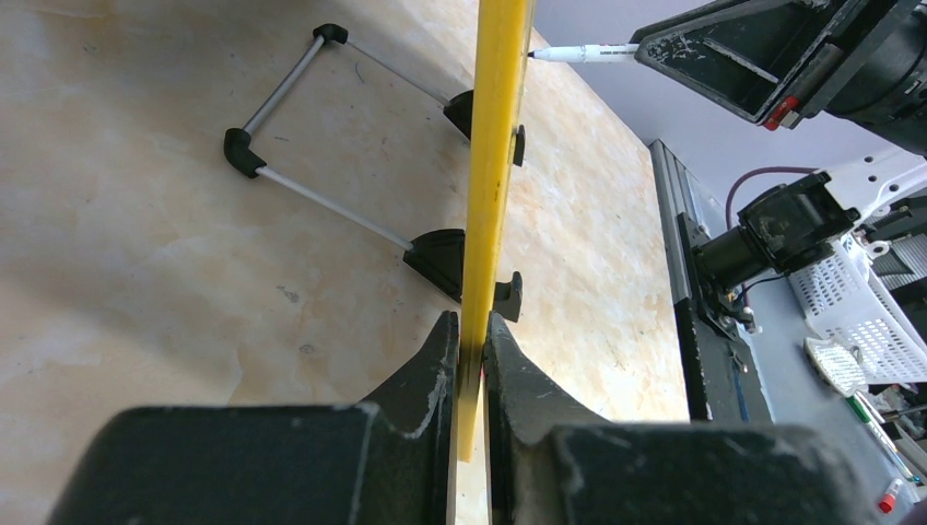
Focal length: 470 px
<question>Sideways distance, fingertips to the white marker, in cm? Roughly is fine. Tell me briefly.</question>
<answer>Relative to the jaws, the side-to-side position of the white marker is 6 cm right.</answer>
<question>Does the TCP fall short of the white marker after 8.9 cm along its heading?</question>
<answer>Yes.</answer>
